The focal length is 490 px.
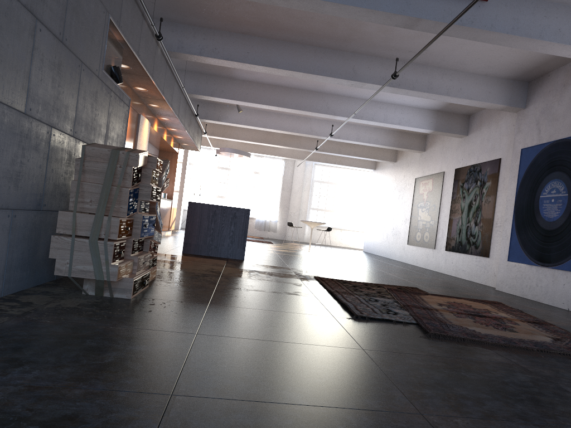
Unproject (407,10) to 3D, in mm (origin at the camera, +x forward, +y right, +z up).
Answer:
(6011, 1225, 2613)

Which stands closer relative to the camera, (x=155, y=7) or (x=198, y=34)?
(x=155, y=7)

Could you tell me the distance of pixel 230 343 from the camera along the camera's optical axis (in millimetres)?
3051

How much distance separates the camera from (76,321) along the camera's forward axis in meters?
3.11

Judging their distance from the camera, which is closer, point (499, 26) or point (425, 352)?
point (425, 352)

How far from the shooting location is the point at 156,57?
25.2 feet

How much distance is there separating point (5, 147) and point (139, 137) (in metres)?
5.99

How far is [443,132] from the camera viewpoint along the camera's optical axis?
12.1 meters

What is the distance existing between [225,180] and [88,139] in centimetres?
1792

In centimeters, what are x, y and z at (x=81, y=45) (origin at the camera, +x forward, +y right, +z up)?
(448, -205, 162)

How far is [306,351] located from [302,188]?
20.2m

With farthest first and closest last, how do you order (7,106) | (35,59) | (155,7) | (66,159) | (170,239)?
(170,239) → (155,7) → (66,159) → (35,59) → (7,106)

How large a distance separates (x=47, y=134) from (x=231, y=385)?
286cm

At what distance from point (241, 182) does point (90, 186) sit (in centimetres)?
1885

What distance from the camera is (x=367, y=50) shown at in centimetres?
867

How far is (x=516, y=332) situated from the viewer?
4620mm

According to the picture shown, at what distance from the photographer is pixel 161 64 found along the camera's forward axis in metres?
8.14

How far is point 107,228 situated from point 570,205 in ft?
22.3

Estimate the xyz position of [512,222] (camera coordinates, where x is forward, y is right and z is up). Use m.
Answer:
(9.26, 3.86, 0.05)

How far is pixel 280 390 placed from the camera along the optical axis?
2301mm

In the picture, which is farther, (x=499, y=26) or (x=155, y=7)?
(x=155, y=7)

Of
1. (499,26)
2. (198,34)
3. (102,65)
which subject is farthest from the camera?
(198,34)

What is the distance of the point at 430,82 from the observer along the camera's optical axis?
905cm
